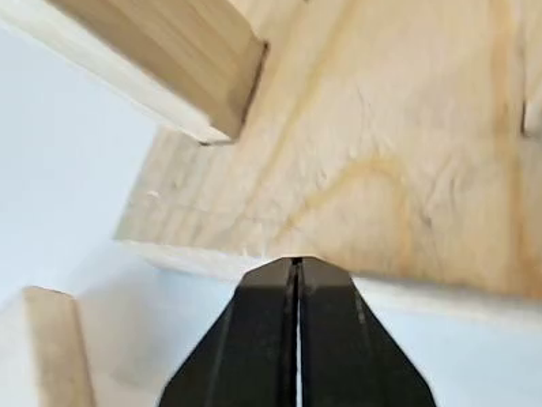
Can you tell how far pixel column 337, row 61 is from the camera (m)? About 0.139 metres.
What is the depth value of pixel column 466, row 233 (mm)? About 94 millimetres.
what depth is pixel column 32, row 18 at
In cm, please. About 11.0 centimetres.
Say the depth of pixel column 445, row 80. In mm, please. About 115 millimetres.
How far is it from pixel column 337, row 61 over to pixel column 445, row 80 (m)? About 0.038 metres.
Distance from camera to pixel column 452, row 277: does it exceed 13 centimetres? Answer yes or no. No.
